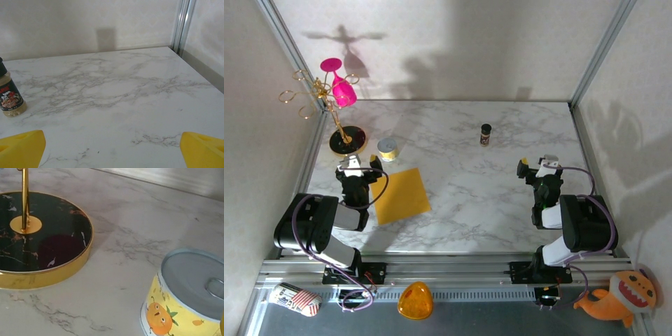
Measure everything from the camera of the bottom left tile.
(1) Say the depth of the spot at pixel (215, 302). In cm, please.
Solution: 19.2
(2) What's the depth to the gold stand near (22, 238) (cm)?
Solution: 26.0
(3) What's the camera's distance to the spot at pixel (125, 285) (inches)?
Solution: 10.6
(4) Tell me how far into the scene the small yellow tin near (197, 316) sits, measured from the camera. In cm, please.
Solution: 18.1
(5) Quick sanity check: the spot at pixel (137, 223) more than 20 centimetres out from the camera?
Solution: Yes.
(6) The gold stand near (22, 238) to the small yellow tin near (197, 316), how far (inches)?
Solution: 7.1
